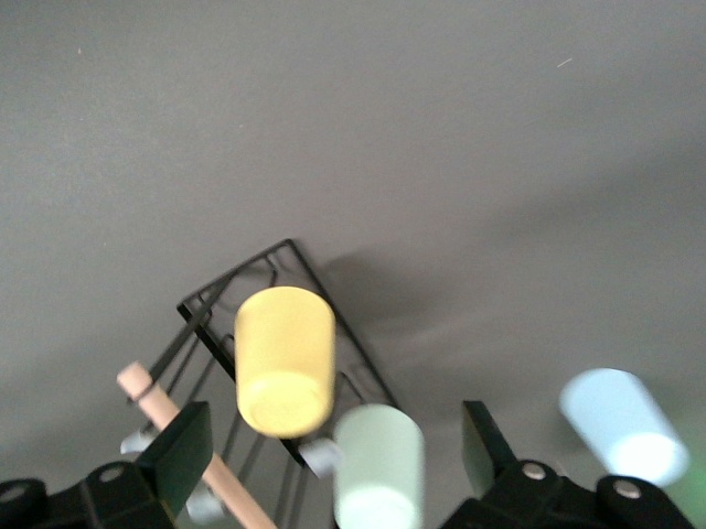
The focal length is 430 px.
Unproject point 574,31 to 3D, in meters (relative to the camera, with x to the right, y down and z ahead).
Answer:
(0.165, -0.178, 0.321)

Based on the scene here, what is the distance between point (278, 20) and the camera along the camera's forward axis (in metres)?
0.325

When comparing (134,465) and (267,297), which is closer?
(134,465)

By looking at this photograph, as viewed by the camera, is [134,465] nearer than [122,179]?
Yes

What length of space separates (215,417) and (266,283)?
0.569 ft

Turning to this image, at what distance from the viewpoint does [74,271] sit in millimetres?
408

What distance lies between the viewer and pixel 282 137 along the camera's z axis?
35.7 centimetres

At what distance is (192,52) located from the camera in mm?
335

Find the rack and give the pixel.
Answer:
(221, 297)

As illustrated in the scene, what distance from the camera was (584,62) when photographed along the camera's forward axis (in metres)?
0.328

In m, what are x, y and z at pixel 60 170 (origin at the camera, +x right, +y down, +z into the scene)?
(-0.261, -0.085, 0.373)

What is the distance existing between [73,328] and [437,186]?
38.7 cm

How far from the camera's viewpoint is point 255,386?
0.265 m

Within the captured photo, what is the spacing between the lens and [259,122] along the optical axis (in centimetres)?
35.3

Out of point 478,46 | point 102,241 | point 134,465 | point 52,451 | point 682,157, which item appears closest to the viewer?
point 134,465

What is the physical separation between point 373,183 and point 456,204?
0.244ft

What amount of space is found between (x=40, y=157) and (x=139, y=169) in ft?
0.287

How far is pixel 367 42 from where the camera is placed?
0.329m
